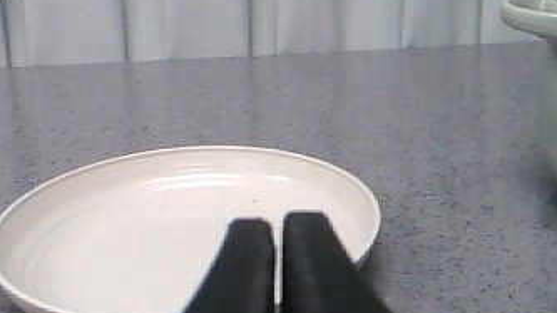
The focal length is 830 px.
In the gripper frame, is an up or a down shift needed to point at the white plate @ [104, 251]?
The gripper should go down.
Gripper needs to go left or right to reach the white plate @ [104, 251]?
Hmm, left.
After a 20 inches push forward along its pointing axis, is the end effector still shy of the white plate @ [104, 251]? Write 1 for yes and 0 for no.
0
